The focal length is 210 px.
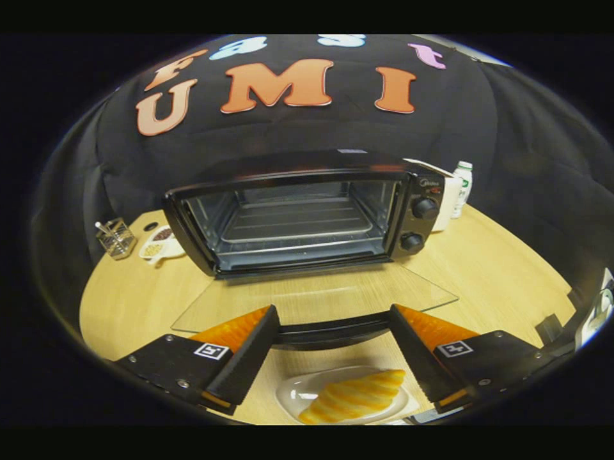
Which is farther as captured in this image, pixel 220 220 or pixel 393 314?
pixel 220 220

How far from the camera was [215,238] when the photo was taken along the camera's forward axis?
328 millimetres

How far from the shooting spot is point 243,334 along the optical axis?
10.6 centimetres

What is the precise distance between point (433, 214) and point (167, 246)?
0.591m

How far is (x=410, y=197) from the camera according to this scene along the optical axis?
0.252m

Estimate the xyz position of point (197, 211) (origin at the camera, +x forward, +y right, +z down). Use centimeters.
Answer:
(28.1, -16.4, -3.3)

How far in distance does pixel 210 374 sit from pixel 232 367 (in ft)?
0.046

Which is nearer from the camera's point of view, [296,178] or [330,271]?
[296,178]

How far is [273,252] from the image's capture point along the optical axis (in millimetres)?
334

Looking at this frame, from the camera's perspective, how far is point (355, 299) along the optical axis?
303mm

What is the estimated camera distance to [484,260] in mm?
322

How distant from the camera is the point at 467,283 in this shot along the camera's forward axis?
11.27 inches

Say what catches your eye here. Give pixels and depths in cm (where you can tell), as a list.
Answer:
- black toaster oven (303, 214)
- green cap (465, 165): 40.8 cm
- small wire holder (116, 237)
- small white plate (293, 391): 18.1 cm
- yellow striped croissant (354, 397)

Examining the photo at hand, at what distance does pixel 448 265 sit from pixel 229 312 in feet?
1.344

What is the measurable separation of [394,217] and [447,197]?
204 millimetres

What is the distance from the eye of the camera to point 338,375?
0.652ft

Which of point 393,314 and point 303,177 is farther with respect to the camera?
point 303,177

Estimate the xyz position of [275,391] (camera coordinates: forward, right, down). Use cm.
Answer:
(18.8, -5.1, 23.5)
